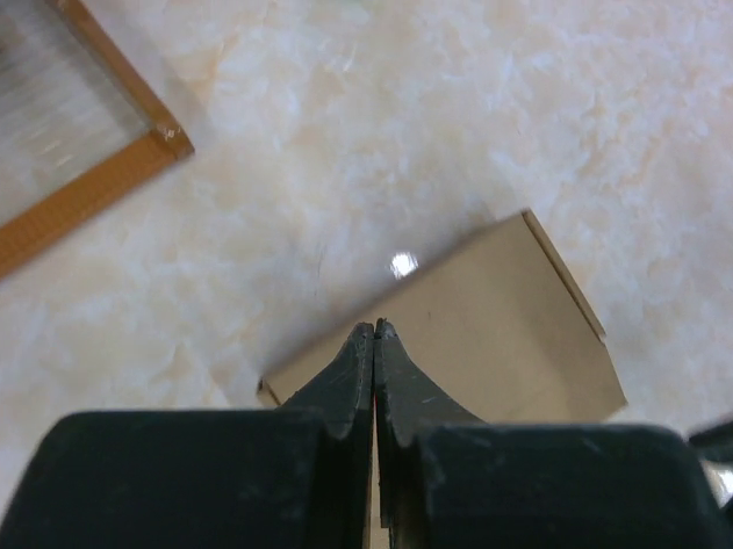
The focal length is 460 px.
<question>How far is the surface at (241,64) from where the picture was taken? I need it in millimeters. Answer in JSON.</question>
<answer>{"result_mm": 291}</answer>
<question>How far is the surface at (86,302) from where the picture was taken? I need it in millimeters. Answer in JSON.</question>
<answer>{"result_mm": 258}</answer>
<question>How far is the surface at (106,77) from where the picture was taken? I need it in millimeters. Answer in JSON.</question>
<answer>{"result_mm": 271}</answer>
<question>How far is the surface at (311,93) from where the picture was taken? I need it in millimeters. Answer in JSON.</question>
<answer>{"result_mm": 299}</answer>
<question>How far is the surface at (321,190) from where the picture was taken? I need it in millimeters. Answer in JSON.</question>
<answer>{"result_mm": 294}</answer>
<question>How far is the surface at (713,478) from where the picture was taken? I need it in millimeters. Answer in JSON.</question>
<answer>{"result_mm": 334}</answer>
